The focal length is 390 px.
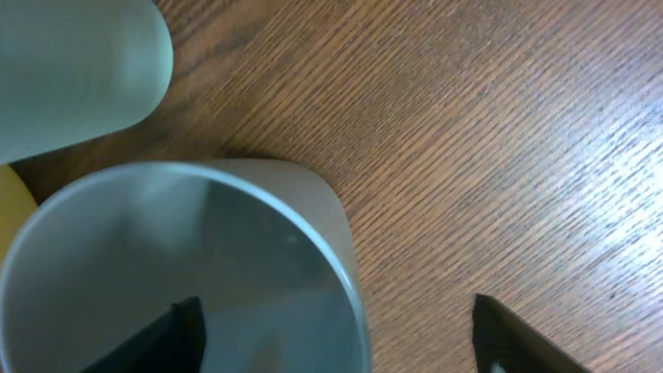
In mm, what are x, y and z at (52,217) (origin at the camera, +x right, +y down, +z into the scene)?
(-54, 6, 75)

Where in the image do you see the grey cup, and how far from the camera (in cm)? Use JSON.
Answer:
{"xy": [166, 238], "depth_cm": 12.9}

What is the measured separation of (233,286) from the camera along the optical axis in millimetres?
148

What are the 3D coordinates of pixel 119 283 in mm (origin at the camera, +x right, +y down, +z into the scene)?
(-59, 27, 108)

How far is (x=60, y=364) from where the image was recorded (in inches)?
3.52

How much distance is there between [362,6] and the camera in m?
0.137

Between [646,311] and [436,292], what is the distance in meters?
0.079

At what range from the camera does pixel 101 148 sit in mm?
159

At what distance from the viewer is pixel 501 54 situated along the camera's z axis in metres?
0.135

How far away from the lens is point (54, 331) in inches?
3.48

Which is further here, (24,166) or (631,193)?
(24,166)

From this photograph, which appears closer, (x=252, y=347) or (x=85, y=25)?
(x=85, y=25)

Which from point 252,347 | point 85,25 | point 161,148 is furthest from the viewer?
point 161,148

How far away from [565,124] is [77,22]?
0.497 feet

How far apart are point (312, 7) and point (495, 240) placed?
0.110 meters

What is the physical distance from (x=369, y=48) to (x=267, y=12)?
0.131ft

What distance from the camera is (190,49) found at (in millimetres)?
147

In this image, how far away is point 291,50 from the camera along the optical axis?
5.63 inches
